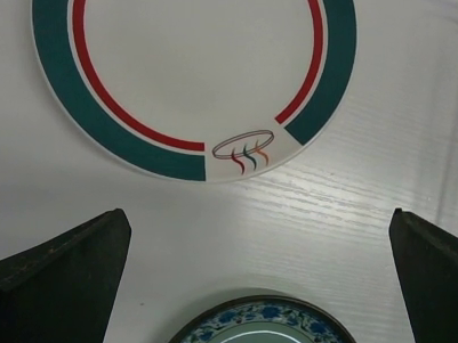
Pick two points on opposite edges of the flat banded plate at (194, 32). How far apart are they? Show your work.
Physical size ~ 20.5 cm
Opposite edges: (33, 36), (356, 36)
Apparent size = 356 - 33 = 323 px
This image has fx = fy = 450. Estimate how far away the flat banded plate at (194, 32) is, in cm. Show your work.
Depth = focal length * physical size / apparent size = 450 * 20.5 / 323 = 28.6 cm
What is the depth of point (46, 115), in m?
0.270
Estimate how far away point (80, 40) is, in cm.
27.1
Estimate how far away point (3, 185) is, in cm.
26.4
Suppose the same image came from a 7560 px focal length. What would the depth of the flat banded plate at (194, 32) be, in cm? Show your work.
Depth = focal length * physical size / apparent size = 7560 * 20.5 / 323 = 479.8 cm
